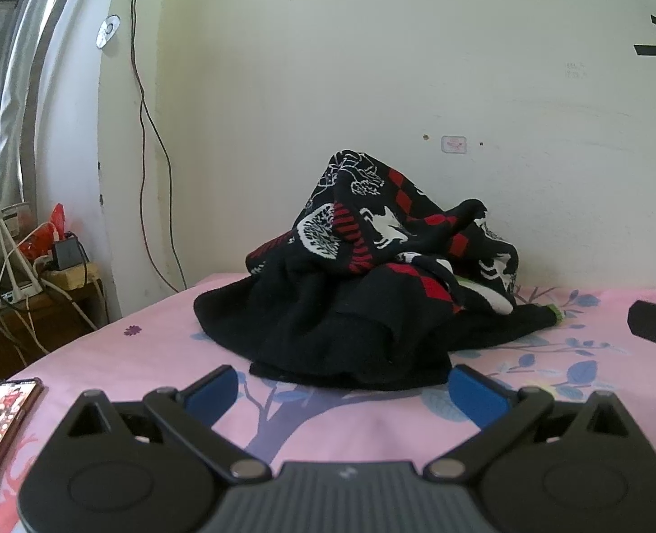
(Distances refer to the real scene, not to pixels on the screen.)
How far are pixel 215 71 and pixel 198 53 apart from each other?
0.067 metres

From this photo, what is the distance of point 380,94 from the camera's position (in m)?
0.399

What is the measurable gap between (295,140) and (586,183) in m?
0.408

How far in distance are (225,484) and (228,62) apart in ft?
1.935

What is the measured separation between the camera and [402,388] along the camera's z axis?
237 mm

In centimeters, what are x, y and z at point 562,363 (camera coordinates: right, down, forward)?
(22.0, 8.8, 24.5)

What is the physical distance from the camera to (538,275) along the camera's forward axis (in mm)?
378

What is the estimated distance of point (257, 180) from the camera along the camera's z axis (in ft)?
1.675

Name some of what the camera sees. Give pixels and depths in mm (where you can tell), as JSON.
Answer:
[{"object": "phone", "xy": [5, 422]}, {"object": "pink floral bedsheet", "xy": [159, 341], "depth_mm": 346}, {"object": "crumpled black knit garment", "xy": [362, 273], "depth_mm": 260}]

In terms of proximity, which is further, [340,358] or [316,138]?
[316,138]

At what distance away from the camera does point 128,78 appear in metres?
0.498

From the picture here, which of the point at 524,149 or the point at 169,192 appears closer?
the point at 524,149

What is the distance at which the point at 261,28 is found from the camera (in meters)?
0.430

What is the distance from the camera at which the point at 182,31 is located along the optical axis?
48.5 centimetres

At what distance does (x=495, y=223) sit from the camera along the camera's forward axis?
0.387 metres

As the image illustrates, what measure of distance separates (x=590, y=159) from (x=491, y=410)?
0.395 meters

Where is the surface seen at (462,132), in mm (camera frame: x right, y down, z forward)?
(167, -173, 372)
